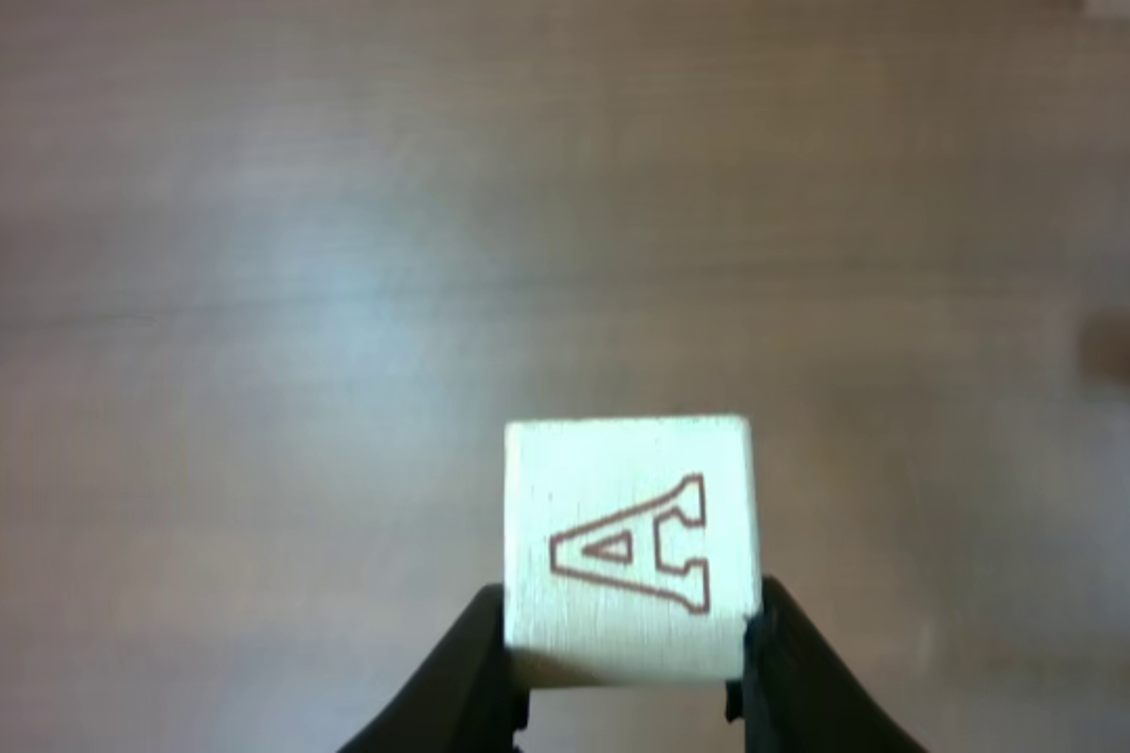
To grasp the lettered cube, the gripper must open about 3 cm.
